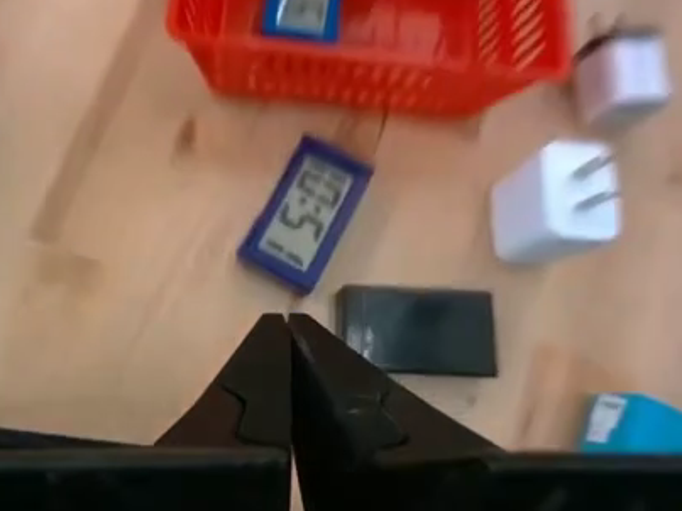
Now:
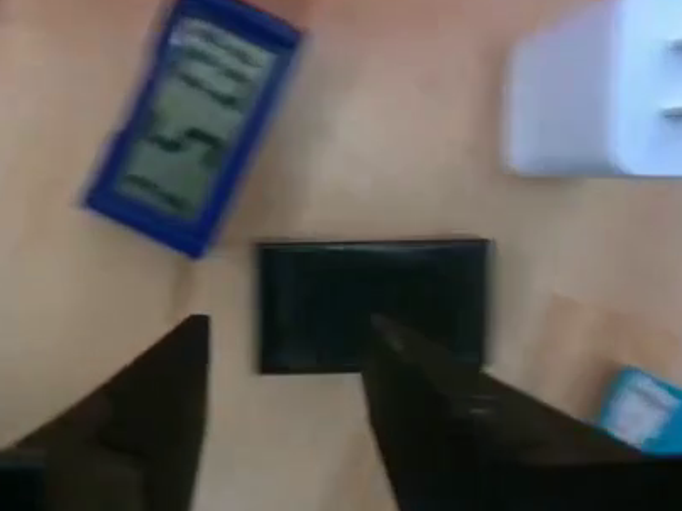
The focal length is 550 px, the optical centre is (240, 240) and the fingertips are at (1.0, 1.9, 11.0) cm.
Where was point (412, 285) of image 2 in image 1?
[443, 316]
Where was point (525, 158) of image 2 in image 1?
[506, 246]
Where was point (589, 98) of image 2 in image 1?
[535, 201]
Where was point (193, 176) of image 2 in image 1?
[305, 243]
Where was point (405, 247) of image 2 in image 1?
[437, 293]
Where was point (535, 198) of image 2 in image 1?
[518, 279]
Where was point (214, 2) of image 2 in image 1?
[322, 148]
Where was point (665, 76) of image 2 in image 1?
[572, 190]
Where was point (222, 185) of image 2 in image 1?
[321, 251]
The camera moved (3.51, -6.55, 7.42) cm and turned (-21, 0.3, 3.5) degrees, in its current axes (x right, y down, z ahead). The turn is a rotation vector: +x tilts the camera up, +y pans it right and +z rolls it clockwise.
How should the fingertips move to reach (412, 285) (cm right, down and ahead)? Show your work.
Same point in image 1: (443, 316)
Lens distortion: small
Without the rotation = (443, 316) rotated by (21, -0.3, -3.5) degrees = (442, 99)
Shift in y = 99 - 285 = -186 px
Pixels from centre = 99 - 240 = -141 px
Depth = (focal length * move down - pixels from centre * move ahead) / shift = (550 * (-6.55) - (-141) * 7.42) / (-186) = (-3602.5 - (-1046.22)) / (-186) = -2556.28 / (-186) = 13.7 cm
Right of the camera = (x - centre x) * depth / focal length = (412 - 240) * 13.7 / 550 = 4.3 cm
Down from the camera = (y - centre y) * depth / focal length = (285 - 240) * 13.7 / 550 = 1.1 cm
From the fingertips = (right, down, depth) - fingertips = (4.3, 1.1, 13.7) - (1.0, 1.9, 11.0) = (3.3, -0.8, 2.7) cm
Is that point where the fingertips would close? no
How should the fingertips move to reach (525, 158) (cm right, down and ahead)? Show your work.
Same point in image 1: (506, 246)
Lens distortion: small
Without the rotation = (506, 246) rotated by (21, -0.3, -3.5) degrees = (515, 18)
Shift in y = 18 - 158 = -140 px
Pixels from centre = 18 - 240 = -222 px
Depth = (focal length * move down - pixels from centre * move ahead) / shift = (550 * (-6.55) - (-222) * 7.42) / (-140) = (-3602.5 - (-1647.24)) / (-140) = -1955.26 / (-140) = 14.0 cm
Right of the camera = (x - centre x) * depth / focal length = (525 - 240) * 14.0 / 550 = 7.3 cm
Down from the camera = (y - centre y) * depth / focal length = (158 - 240) * 14.0 / 550 = -2.1 cm
From the fingertips = (right, down, depth) - fingertips = (7.3, -2.1, 14.0) - (1.0, 1.9, 11.0) = (6.3, -4.0, 3.0) cm
Is that point where the fingertips would close? no
